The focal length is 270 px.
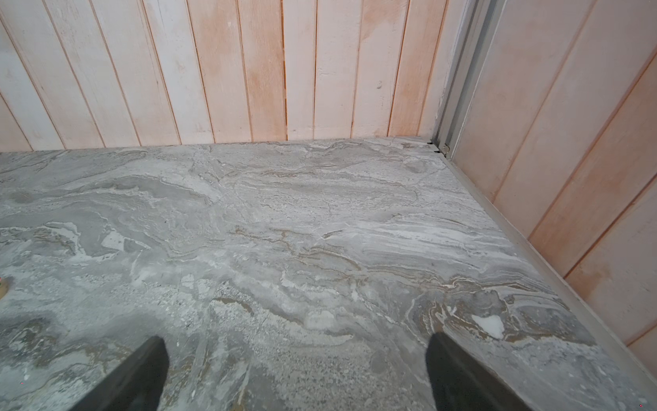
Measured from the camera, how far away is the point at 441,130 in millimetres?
482

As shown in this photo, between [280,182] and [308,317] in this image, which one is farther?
[280,182]

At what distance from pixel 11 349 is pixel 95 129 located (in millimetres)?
391

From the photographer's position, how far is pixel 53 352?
175 millimetres

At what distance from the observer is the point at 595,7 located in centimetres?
28.1

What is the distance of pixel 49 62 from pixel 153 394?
1.827ft

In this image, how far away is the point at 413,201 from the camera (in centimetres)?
33.5

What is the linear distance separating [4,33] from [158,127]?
0.799 feet

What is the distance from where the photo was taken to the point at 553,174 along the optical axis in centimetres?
33.1

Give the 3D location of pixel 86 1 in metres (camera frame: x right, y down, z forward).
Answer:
(-0.352, -0.279, 0.333)

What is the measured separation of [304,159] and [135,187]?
0.788 ft

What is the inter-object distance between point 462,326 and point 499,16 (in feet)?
1.266

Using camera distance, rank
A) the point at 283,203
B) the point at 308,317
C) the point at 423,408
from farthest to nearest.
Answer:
the point at 283,203 → the point at 308,317 → the point at 423,408

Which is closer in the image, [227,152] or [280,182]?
[280,182]

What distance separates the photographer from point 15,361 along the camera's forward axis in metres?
0.168

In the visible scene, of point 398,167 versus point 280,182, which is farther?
point 398,167

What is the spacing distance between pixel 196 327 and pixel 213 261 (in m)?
0.063

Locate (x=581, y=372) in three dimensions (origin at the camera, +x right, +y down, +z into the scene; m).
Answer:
(0.167, 0.104, 0.205)

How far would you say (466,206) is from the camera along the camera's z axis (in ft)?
1.090

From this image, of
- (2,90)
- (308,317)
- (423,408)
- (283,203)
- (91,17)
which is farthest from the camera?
(2,90)

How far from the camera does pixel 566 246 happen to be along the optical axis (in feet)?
1.058

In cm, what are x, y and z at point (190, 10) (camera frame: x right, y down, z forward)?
(-20.3, -27.0, 35.8)

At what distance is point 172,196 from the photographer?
0.321 m
